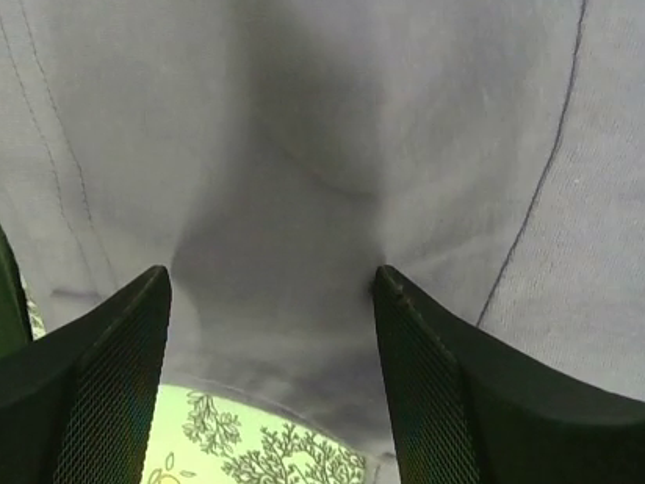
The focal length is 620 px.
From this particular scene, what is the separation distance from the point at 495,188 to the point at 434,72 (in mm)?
30

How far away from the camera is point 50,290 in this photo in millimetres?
171

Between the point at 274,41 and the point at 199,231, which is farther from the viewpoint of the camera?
the point at 199,231

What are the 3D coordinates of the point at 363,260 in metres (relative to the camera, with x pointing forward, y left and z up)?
(0.153, -0.010, -0.004)

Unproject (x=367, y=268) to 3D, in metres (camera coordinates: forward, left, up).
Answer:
(0.154, -0.011, -0.006)

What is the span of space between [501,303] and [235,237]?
67 mm

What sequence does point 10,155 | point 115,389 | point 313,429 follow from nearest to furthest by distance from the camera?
1. point 115,389
2. point 10,155
3. point 313,429

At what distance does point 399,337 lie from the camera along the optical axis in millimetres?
120

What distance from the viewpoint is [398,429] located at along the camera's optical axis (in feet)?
0.41

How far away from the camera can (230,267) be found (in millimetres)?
160

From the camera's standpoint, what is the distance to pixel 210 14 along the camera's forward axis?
13.3 centimetres

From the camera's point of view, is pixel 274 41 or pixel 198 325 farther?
pixel 198 325

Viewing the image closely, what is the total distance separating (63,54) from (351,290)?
92 mm

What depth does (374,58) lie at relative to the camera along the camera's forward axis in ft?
0.43

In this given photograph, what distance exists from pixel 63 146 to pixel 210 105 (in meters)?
0.04

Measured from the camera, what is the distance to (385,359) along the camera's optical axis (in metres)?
0.14

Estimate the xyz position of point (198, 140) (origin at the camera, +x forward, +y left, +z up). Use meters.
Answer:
(0.147, 0.030, 0.025)

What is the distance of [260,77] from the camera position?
137 mm

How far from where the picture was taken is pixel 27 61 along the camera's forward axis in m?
0.14

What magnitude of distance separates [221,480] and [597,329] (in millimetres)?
116

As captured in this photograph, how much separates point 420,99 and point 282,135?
0.03 meters

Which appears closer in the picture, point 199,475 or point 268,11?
point 268,11

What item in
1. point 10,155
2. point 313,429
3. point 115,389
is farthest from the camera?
point 313,429
